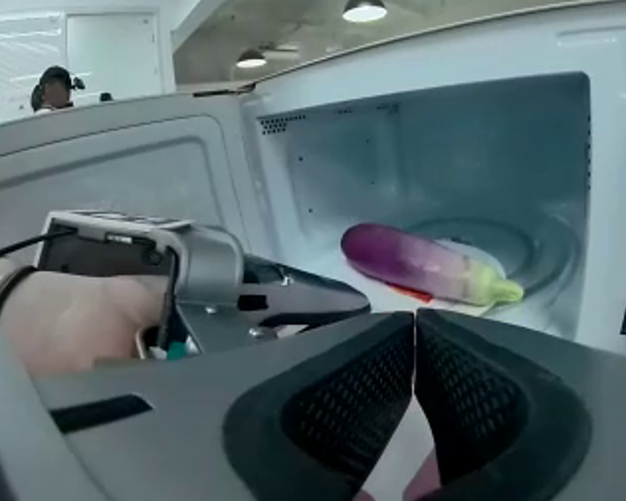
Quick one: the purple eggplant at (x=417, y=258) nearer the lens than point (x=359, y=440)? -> No
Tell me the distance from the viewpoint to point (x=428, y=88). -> ~14 centimeters
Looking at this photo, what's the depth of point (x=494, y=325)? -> ~9 centimeters
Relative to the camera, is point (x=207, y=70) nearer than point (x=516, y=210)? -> No
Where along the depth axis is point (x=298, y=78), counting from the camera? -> ~22 centimeters
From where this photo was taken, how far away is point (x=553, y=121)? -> ~26 centimeters
